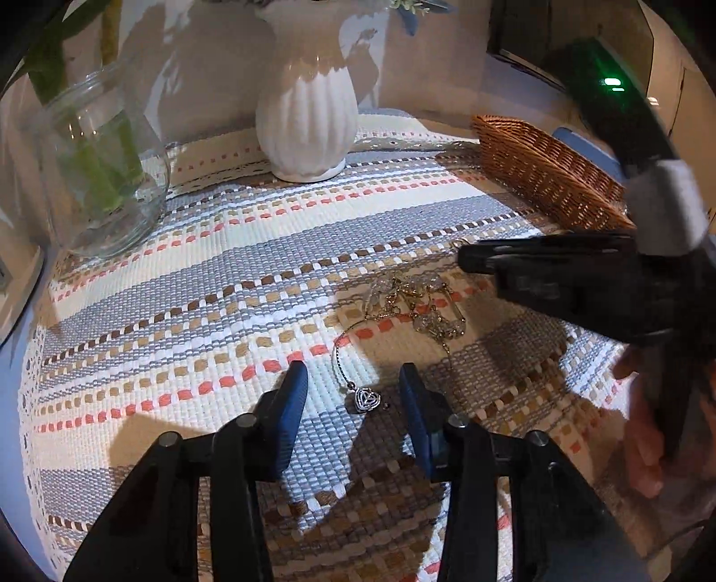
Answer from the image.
Taking the point at (514, 416) as the reference, the point at (507, 144) is farther away by 10.1 cm.
The point at (441, 426) sits 7.6 cm from the camera.
The nearer to the camera, of the point at (173, 451) and the point at (401, 494), is the point at (173, 451).
As for the point at (572, 371) and the point at (327, 497), the farther away is the point at (572, 371).
